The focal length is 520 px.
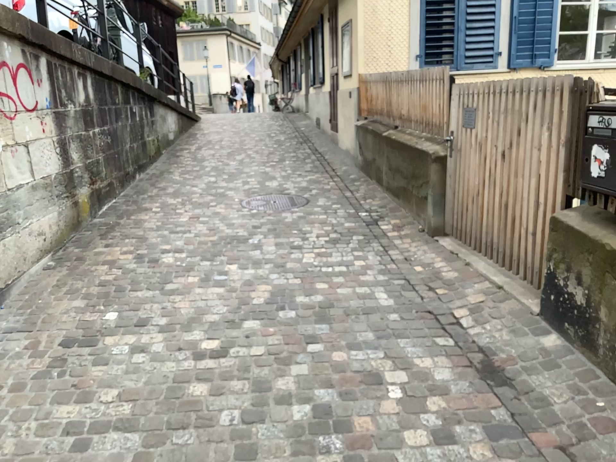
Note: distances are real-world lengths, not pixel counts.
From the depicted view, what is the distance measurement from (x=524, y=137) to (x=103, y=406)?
2.61 metres

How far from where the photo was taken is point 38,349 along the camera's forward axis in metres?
2.63

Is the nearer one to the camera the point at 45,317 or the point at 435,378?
the point at 435,378

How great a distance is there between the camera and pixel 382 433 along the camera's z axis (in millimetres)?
2049

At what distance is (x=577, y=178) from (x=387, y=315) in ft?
4.08

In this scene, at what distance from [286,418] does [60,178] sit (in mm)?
3045

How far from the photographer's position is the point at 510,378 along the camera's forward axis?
2385mm

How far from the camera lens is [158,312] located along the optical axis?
120 inches

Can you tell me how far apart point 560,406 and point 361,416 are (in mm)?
836

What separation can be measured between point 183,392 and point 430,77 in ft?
10.9

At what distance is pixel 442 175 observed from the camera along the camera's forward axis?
4.10 metres

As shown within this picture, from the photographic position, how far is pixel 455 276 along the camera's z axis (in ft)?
11.6

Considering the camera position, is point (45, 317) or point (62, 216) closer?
point (45, 317)

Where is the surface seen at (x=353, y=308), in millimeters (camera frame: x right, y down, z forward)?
(310, 467, 3141)

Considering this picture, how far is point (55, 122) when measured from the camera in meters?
4.14

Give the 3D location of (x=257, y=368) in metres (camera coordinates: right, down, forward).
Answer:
(-0.22, 0.66, 2.49)

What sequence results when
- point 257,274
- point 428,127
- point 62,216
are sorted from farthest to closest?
1. point 428,127
2. point 62,216
3. point 257,274

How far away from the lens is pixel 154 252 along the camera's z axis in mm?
4055

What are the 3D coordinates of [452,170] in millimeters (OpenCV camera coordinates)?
(1170, -472, 4039)

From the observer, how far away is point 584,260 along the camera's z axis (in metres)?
2.37

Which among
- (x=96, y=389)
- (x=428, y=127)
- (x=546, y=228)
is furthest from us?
(x=428, y=127)

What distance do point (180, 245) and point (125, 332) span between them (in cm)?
147

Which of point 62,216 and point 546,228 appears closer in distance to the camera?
point 546,228
